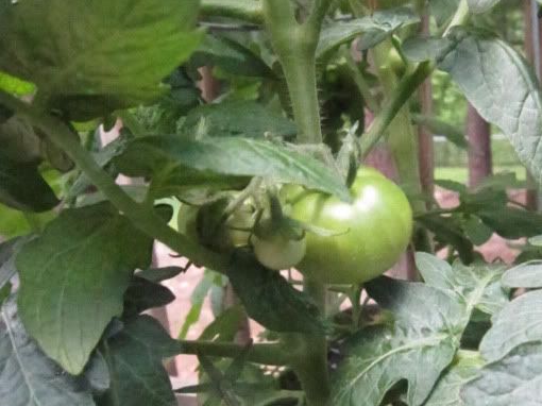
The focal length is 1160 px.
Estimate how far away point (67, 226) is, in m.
0.59
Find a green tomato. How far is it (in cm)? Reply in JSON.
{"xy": [353, 229], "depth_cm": 60.5}
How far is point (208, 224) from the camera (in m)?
0.62
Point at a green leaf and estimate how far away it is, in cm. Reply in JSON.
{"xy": [232, 161], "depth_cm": 50.6}
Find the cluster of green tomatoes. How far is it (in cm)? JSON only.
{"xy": [310, 229], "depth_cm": 57.8}
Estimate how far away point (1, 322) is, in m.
0.61
